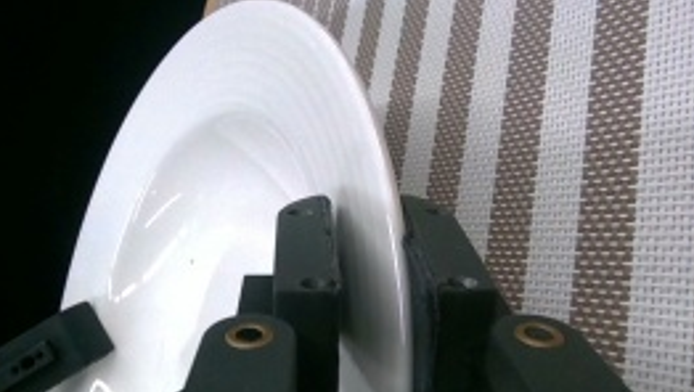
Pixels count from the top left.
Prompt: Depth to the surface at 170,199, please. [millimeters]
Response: About 212 millimeters.

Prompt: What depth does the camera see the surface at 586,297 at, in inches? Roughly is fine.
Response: Somewhere near 5 inches.

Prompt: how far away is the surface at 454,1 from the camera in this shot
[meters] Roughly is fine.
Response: Looks like 0.17 meters.

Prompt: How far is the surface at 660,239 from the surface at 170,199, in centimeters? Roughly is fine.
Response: My estimate is 16 centimeters.

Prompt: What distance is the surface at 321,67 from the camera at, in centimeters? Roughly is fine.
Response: Around 11 centimeters.

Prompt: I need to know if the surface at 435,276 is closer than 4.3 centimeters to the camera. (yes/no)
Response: no

